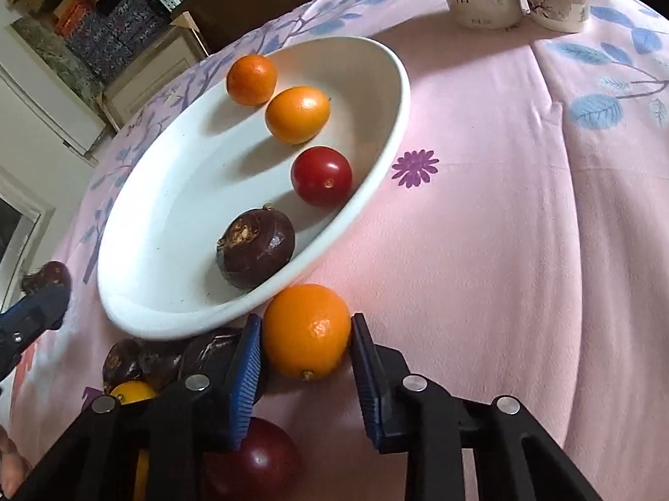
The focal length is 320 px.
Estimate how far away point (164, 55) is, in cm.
97.3
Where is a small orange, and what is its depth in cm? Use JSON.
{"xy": [306, 325], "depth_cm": 10.4}
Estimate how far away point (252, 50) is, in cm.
37.3
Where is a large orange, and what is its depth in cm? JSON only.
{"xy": [252, 78], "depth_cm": 23.2}
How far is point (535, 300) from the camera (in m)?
0.093
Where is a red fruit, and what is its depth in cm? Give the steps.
Location: (320, 171)
Edge pixels: (291, 176), (352, 176)
Size in the image = 352 - 291 = 61 px
Actual size ≈ 2.8 cm
Depth = focal length × actual size / size in the image = 320 × 2.8 / 61 = 14.7 cm
